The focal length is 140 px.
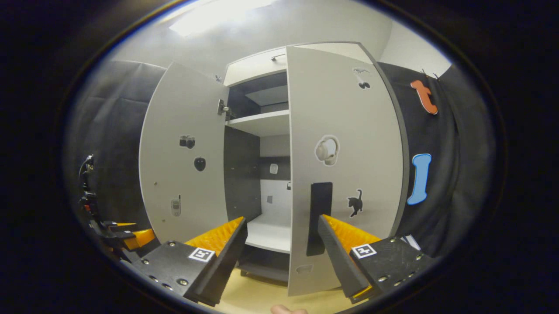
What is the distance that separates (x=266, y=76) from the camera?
14.73 inches

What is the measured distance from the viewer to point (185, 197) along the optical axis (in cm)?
27.6

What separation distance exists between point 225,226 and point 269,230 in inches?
17.37

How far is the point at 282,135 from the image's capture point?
0.639 m

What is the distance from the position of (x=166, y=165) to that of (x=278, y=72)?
16.56 inches

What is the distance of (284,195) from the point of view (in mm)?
667

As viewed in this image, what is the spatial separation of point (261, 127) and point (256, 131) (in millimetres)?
58

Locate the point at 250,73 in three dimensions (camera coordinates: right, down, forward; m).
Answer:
(-0.103, -0.334, 0.381)

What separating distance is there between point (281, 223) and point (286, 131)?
1.492ft

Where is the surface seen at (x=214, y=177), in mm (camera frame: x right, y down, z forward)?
(-193, 57, 374)

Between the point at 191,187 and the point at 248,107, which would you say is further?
the point at 248,107

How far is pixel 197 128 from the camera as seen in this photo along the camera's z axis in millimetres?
313

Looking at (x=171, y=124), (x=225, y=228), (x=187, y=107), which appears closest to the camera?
(x=225, y=228)

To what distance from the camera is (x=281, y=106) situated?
2.076ft

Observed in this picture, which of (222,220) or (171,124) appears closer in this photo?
(171,124)

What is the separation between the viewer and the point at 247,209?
542 mm

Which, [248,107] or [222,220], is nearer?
[222,220]

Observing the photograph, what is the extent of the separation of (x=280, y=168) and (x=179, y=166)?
0.465m

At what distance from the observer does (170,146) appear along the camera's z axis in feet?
0.794

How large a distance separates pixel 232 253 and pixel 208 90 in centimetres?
44.1

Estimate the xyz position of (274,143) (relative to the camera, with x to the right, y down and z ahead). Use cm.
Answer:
(-2.8, -9.2, 65.9)

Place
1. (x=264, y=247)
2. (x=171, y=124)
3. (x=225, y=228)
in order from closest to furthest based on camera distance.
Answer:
(x=225, y=228), (x=171, y=124), (x=264, y=247)

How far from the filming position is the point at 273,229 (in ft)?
1.629
